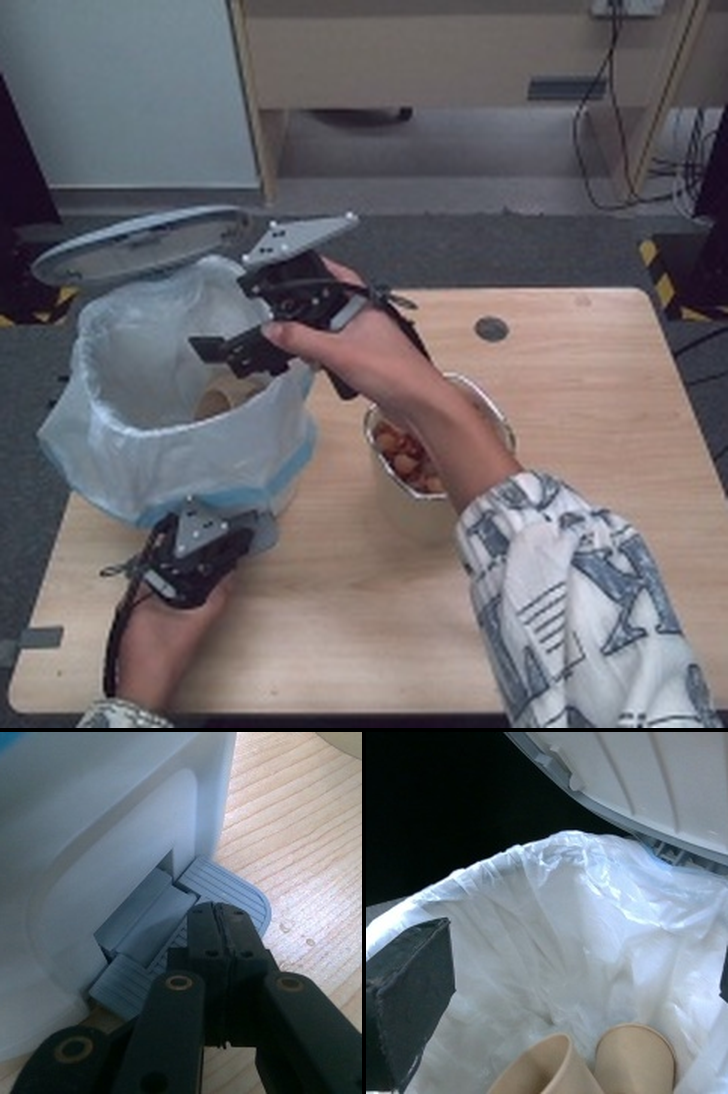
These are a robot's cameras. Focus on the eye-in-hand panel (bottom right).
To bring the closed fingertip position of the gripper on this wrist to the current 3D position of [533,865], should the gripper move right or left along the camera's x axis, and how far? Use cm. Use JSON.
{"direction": "left", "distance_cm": 2.2}

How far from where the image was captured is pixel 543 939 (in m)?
0.28

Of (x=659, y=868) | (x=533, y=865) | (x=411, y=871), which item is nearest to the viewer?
(x=659, y=868)

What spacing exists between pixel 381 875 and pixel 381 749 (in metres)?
0.39

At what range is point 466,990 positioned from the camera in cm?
24.8

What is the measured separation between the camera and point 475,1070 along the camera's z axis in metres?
0.27

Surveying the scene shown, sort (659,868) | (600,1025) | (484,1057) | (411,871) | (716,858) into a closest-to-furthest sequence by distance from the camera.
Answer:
(716,858) → (659,868) → (484,1057) → (600,1025) → (411,871)

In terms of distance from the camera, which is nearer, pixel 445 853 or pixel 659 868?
pixel 659 868

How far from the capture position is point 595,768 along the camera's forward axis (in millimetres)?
189

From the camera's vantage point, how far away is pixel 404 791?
2.955ft

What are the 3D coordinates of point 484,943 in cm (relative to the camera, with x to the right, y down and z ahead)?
(-4.6, 2.3, 24.5)

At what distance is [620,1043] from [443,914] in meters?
0.18

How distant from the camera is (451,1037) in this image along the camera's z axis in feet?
0.82

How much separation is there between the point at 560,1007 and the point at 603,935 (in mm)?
105

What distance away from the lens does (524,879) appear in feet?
0.79

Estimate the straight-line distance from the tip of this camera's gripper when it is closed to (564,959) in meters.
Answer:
0.18

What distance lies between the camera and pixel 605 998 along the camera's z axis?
0.948 feet

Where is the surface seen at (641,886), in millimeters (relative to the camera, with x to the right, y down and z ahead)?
(62, -17, 213)

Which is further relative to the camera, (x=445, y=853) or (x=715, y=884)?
(x=445, y=853)

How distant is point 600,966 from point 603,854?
0.10 meters

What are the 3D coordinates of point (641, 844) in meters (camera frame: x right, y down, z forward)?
(0.064, -0.047, 0.221)

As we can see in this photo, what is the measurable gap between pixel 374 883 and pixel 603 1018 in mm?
1007

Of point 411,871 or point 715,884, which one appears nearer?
point 715,884

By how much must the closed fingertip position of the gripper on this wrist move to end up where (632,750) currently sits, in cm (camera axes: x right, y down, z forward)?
(2.7, -8.2, 3.9)

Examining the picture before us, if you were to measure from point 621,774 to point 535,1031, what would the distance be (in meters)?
0.23

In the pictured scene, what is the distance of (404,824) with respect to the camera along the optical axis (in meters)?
0.96

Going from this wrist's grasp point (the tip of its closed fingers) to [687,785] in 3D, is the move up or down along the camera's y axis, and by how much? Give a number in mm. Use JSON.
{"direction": "up", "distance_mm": 66}
